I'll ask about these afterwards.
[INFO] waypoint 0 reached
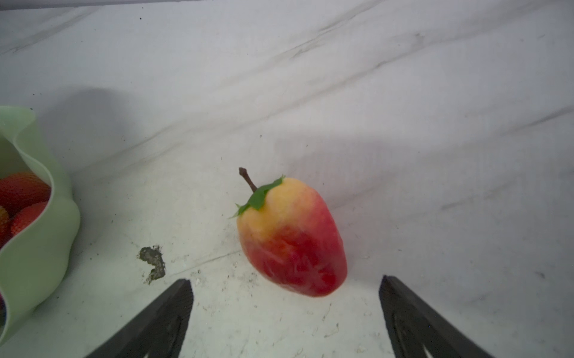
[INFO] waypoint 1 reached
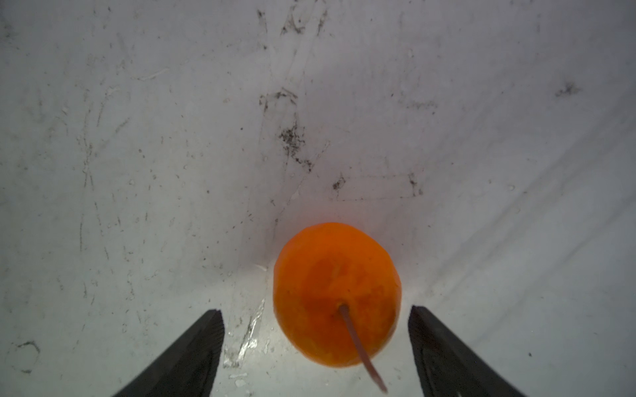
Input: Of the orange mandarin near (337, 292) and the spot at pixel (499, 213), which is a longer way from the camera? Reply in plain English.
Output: Of the orange mandarin near (337, 292) and the spot at pixel (499, 213), the one with the larger depth is the spot at pixel (499, 213).
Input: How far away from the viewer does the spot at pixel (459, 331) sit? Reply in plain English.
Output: The estimated depth of the spot at pixel (459, 331) from the camera is 13.1cm.
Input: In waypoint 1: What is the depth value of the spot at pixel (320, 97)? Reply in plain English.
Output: The estimated depth of the spot at pixel (320, 97) from the camera is 12.9cm.
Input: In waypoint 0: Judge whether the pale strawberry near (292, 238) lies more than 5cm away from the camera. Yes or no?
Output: yes
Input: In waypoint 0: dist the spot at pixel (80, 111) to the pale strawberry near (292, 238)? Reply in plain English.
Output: As the crow flies, the spot at pixel (80, 111) to the pale strawberry near (292, 238) is 29.0cm.
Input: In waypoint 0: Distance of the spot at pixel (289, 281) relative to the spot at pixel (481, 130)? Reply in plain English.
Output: From the spot at pixel (481, 130) to the spot at pixel (289, 281) it is 16.8cm.
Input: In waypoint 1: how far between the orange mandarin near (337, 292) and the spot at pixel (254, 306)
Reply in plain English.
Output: A straight line from the orange mandarin near (337, 292) to the spot at pixel (254, 306) would be 6.9cm long.
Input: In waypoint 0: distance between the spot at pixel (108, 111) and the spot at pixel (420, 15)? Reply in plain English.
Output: A string stretched from the spot at pixel (108, 111) to the spot at pixel (420, 15) would measure 32.8cm.
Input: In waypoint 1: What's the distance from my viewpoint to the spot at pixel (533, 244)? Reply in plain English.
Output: The spot at pixel (533, 244) has a depth from the camera of 12.8cm.
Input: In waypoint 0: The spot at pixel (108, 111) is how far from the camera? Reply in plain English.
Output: The distance between the camera and the spot at pixel (108, 111) comes out to 22.5cm.
